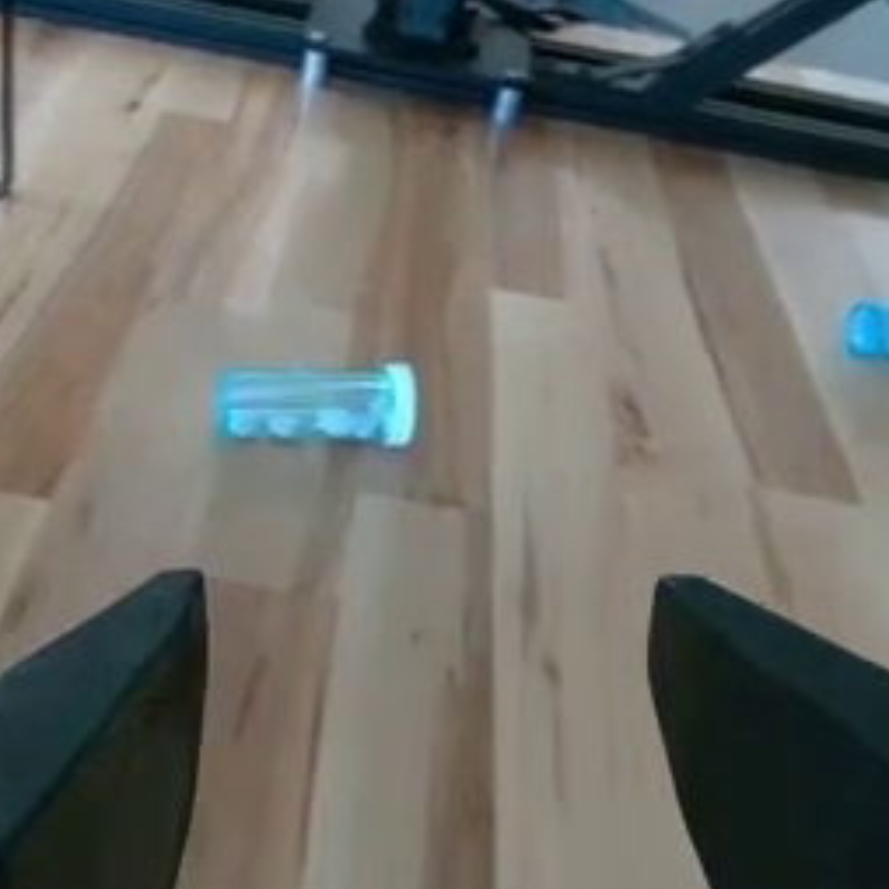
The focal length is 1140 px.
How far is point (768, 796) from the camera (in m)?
0.084
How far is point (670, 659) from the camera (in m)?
0.102
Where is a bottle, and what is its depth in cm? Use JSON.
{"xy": [274, 404], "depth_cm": 36.7}
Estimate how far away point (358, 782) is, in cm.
27.5
